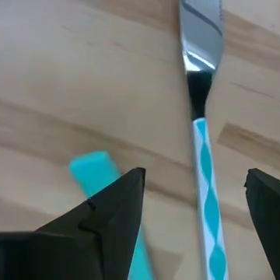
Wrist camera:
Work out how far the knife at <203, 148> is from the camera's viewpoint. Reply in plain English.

The estimated depth of the knife at <203, 148> from the camera is 12.4 centimetres.

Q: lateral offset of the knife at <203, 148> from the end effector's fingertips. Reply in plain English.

Measured left/right from the fingertips, the knife at <203, 148> sits 0.2 centimetres to the right.

